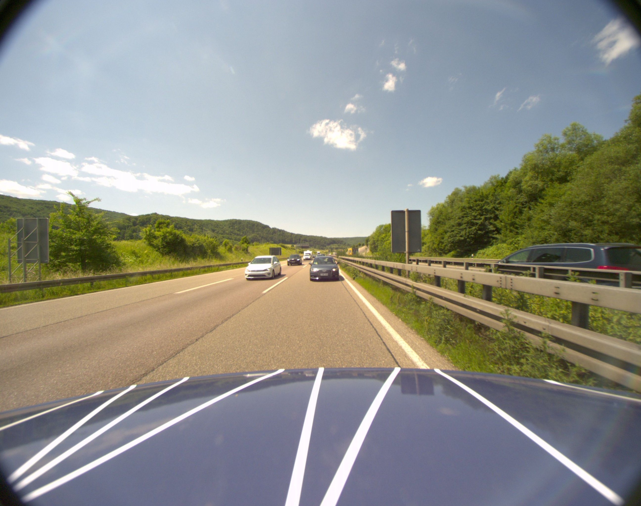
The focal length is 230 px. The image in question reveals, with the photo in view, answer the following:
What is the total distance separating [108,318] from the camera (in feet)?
21.4

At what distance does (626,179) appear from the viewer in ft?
54.9

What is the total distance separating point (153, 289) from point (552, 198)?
35.5 meters

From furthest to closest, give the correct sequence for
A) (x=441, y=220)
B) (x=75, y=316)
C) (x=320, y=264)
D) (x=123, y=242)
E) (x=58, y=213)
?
1. (x=441, y=220)
2. (x=123, y=242)
3. (x=58, y=213)
4. (x=320, y=264)
5. (x=75, y=316)

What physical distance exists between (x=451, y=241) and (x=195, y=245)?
4099cm

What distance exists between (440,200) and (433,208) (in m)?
2.72

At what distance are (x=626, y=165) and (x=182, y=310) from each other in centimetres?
3176

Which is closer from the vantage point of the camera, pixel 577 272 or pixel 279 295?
pixel 577 272

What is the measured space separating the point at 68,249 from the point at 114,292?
726 centimetres

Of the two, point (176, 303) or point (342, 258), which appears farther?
point (342, 258)

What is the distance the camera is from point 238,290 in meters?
11.0

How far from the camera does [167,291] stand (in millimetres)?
11346

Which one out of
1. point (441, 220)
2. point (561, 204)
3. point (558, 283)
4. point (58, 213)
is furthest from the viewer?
point (441, 220)

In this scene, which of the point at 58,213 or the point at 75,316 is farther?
the point at 58,213

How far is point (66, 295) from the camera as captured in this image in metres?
9.92

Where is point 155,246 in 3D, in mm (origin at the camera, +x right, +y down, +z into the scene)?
(-18590, -952, 25211)

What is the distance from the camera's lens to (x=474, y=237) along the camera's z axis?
3645 centimetres

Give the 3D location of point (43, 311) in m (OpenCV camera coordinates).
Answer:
(-9.65, 1.93, 7.82)

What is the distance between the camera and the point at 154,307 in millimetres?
7826

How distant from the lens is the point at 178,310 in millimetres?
7111

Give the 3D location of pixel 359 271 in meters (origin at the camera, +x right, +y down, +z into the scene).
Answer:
(2.67, 1.16, 15.85)

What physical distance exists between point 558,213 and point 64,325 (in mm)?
32890

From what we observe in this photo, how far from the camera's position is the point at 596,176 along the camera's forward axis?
61.8ft
